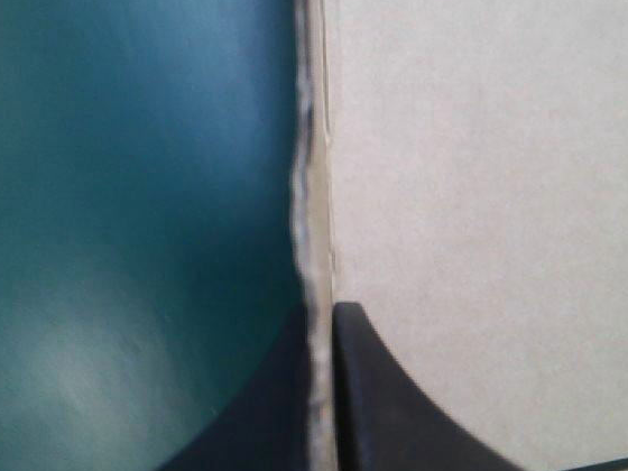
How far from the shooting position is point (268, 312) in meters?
0.196

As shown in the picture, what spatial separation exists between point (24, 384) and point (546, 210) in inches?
7.30

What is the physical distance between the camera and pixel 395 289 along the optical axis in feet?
0.606

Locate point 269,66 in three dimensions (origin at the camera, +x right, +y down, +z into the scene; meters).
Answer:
(-0.016, -0.059, 0.192)

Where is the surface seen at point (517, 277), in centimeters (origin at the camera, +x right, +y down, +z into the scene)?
(6.9, 1.4, 18.8)

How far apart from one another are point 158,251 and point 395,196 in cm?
8.3

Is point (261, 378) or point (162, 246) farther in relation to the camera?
point (162, 246)

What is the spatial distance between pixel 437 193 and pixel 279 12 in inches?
3.29

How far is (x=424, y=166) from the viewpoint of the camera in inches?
7.05

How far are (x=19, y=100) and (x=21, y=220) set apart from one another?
41 millimetres

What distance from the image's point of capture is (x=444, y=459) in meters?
0.066

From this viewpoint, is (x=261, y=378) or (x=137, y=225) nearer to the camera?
(x=261, y=378)

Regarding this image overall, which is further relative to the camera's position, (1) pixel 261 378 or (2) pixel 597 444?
(2) pixel 597 444

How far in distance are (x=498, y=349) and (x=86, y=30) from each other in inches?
6.96

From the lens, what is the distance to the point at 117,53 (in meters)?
0.189

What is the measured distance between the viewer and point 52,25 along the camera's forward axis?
0.611 ft

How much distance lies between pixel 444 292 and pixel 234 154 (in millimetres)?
86

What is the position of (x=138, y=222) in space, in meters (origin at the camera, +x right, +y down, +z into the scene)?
(-0.060, -0.005, 0.192)

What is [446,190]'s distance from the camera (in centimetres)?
18.1

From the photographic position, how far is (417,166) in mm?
179

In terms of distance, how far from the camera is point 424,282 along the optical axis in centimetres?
18.5
